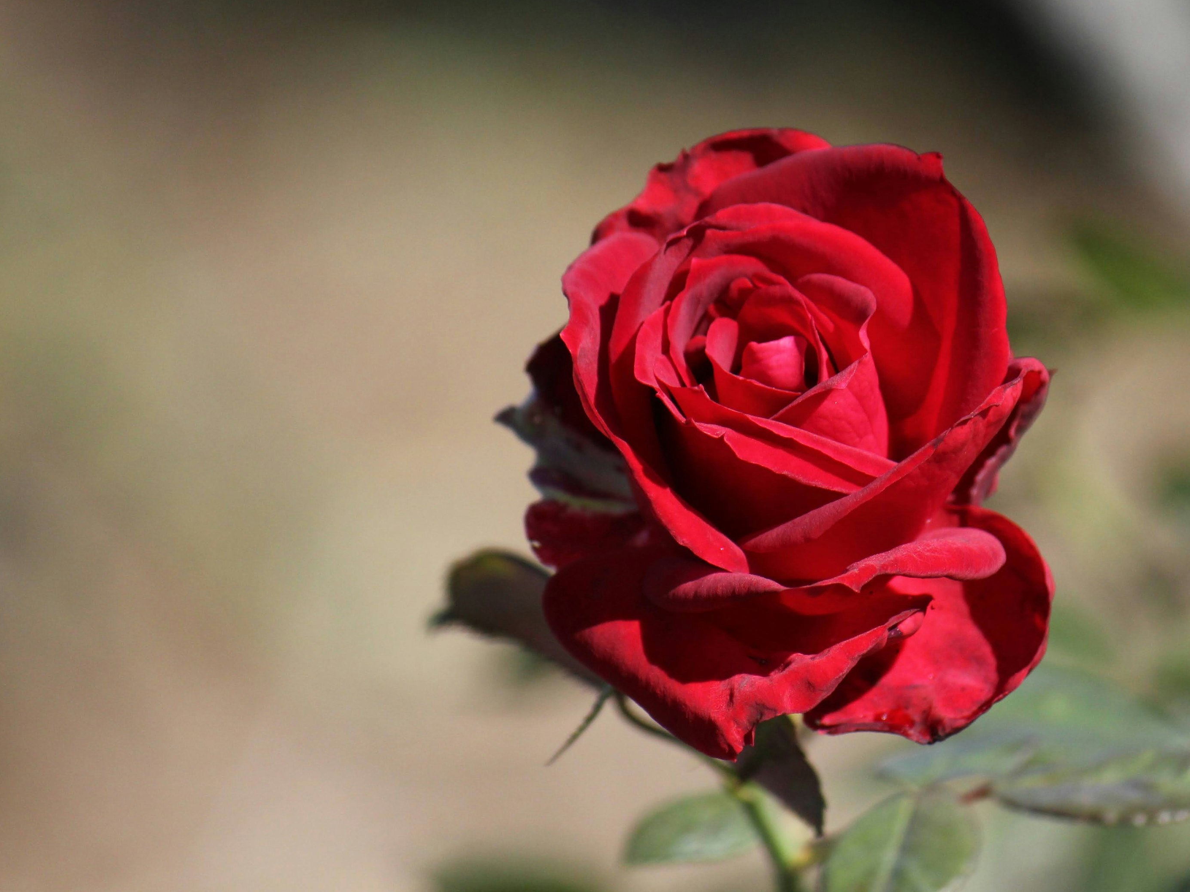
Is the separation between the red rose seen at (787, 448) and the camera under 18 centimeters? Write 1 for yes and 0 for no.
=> 0
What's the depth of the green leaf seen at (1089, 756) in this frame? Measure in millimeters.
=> Looks like 278 millimeters.
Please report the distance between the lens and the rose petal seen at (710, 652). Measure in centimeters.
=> About 22.7 centimeters from the camera.
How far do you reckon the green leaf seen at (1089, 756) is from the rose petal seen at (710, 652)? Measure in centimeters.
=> My estimate is 7.9 centimeters.
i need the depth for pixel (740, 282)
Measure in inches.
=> I'd say 9.5 inches.
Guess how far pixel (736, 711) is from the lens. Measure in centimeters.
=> It's roughly 21.9 centimeters from the lens.
